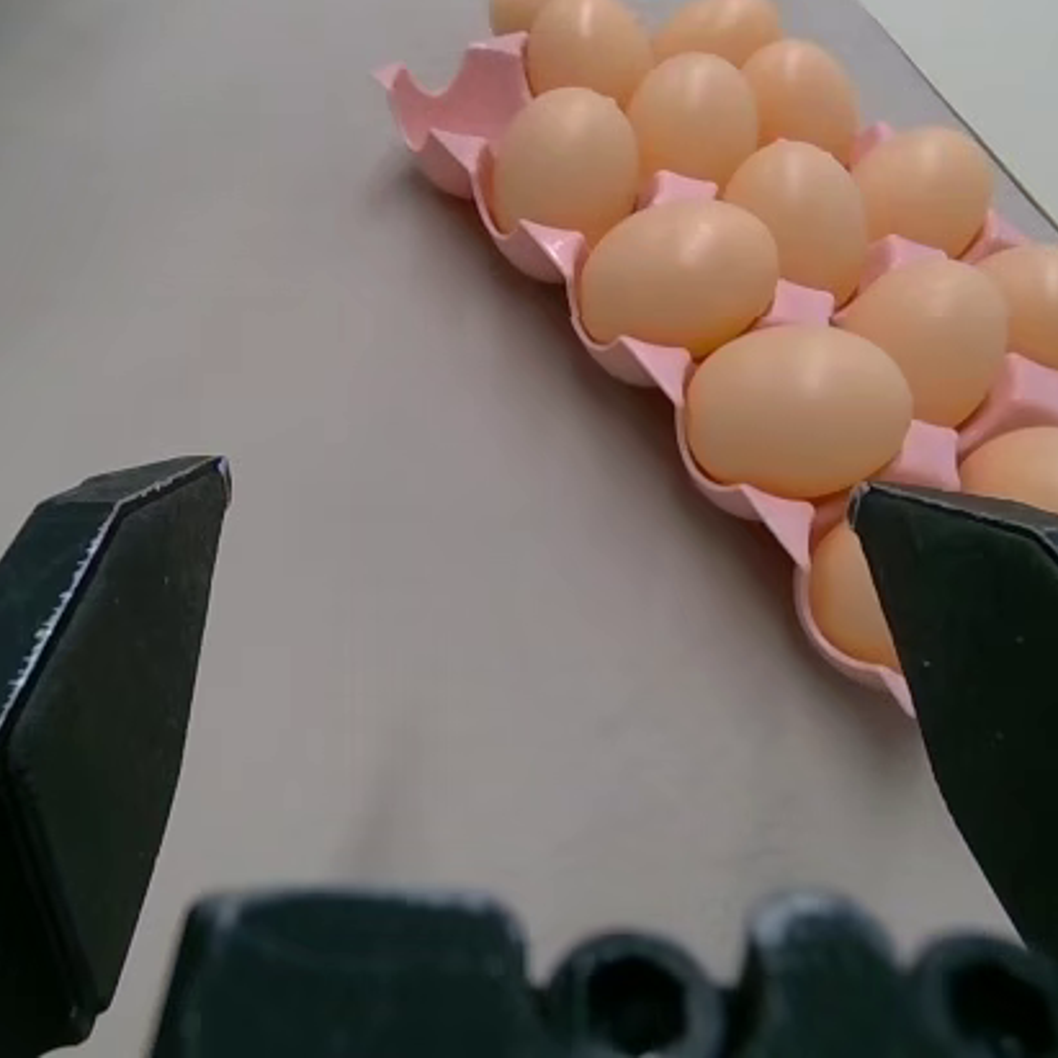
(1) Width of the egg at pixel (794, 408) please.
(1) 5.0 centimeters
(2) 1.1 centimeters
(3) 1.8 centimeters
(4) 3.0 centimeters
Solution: (1) 5.0 centimeters
